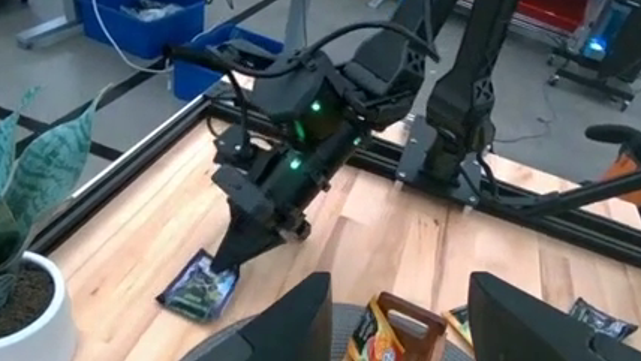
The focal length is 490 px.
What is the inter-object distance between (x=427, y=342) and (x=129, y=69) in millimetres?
2445

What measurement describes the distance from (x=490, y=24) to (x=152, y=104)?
2027mm

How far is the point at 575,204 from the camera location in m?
0.653

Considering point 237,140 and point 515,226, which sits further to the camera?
point 515,226

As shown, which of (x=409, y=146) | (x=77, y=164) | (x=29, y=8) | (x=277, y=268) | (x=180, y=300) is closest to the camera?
(x=77, y=164)

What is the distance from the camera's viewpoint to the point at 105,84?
7.831ft

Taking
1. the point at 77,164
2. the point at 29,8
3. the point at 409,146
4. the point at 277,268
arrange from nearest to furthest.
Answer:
1. the point at 77,164
2. the point at 277,268
3. the point at 409,146
4. the point at 29,8

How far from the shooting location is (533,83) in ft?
11.666

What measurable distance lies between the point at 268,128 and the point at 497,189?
1.172 feet

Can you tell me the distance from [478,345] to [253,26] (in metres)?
3.348

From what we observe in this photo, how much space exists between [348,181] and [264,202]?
0.907ft

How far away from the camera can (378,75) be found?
0.475 m

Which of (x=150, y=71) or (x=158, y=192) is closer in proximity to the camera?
(x=158, y=192)

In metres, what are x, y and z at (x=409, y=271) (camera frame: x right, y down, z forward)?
(0.109, 0.111, 0.577)

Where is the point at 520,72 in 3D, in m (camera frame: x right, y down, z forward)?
(1.542, -0.829, 3.669)

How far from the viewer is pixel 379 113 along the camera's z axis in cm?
46.7

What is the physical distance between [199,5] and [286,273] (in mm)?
2578

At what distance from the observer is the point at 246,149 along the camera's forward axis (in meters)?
0.501

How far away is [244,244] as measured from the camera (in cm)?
48.8

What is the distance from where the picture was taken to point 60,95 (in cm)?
224.8

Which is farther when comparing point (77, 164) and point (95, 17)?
point (95, 17)

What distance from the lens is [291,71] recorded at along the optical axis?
1.459 feet

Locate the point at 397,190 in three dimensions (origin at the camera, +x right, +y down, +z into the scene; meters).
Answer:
(0.114, 0.016, 0.703)
